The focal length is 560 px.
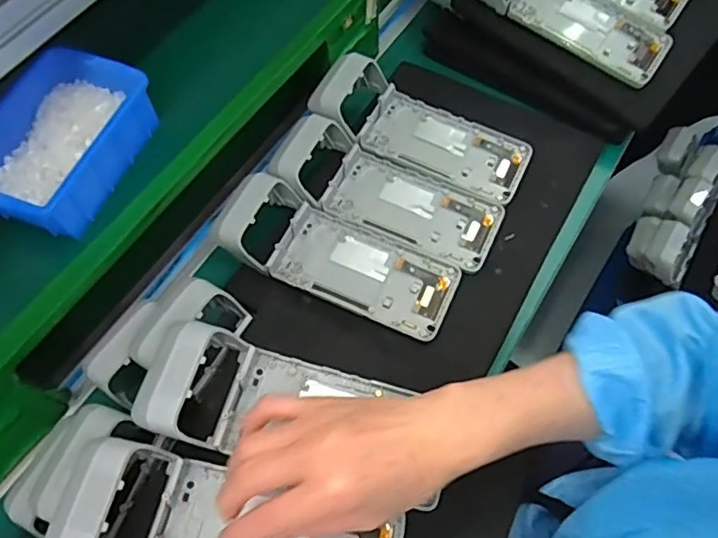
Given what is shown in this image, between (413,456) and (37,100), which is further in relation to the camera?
(37,100)

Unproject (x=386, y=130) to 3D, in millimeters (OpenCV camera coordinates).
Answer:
(29, -145, 581)

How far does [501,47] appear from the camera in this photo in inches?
23.80

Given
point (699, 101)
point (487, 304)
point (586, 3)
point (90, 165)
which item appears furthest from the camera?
point (699, 101)

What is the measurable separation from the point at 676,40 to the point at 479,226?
288mm

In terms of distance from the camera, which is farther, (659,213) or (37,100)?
(659,213)

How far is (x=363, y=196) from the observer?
0.554m

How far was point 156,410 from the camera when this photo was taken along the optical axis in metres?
0.383

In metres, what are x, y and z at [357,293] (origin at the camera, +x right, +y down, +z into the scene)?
(-0.001, 0.022, 0.515)

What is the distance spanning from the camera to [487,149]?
0.571m

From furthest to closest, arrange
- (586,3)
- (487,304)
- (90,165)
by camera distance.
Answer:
(586,3), (487,304), (90,165)

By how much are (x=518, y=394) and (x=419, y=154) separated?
11.27 inches

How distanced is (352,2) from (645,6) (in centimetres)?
31.0

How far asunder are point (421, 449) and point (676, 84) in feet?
1.491

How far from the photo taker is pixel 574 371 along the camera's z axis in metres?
0.384

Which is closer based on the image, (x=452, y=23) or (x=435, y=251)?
(x=435, y=251)

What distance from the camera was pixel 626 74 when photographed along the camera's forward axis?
1.825ft

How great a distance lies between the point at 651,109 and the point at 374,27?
11.79 inches

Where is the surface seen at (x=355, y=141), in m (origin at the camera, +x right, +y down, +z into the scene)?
(-0.003, -0.129, 0.564)

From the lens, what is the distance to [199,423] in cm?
42.3

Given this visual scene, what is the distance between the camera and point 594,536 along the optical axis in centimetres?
35.7

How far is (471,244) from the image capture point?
528 mm

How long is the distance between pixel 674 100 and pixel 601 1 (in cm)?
65.1
